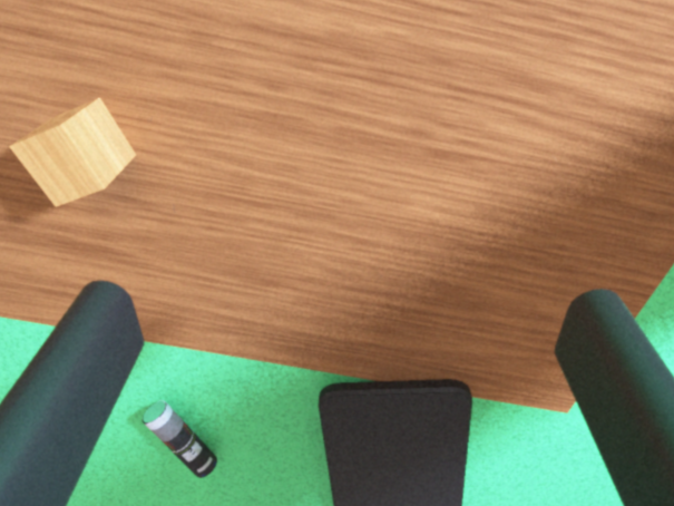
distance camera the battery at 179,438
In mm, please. 261 millimetres
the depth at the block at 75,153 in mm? 157 millimetres
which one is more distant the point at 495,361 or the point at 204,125 the point at 495,361
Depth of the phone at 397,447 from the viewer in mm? 265 millimetres
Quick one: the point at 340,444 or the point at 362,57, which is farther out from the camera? the point at 340,444
